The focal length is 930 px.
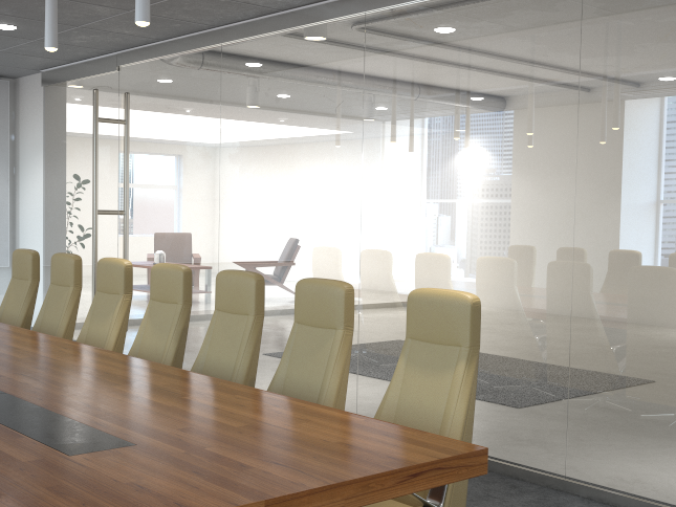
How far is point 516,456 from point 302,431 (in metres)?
2.99

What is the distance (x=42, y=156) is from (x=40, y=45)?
227 centimetres

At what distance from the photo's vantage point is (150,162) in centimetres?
986

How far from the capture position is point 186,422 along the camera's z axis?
12.4 feet

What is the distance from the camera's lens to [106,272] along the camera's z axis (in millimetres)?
6855

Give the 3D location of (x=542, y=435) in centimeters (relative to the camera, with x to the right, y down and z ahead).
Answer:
(135, 120, 610)

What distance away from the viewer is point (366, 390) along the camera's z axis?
24.2ft

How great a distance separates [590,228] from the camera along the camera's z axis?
5810 millimetres

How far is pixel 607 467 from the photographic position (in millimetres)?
5733

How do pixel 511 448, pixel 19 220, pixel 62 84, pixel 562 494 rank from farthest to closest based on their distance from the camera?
pixel 19 220 → pixel 62 84 → pixel 511 448 → pixel 562 494

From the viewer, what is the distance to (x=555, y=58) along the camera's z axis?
599 cm

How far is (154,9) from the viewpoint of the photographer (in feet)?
26.6

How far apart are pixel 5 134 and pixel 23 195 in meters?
0.83

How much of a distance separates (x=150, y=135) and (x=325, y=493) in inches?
294

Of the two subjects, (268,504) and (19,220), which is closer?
(268,504)

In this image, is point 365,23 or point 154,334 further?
point 365,23

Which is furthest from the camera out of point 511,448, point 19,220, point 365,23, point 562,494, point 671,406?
point 19,220

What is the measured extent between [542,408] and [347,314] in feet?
6.17

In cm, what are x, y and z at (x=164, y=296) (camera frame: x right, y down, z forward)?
(-117, 29, 625)

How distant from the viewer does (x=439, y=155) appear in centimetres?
676

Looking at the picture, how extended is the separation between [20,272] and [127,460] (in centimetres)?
528

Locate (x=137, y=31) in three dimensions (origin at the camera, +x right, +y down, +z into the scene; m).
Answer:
(-1.96, -2.17, 9.13)

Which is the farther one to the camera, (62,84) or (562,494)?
(62,84)
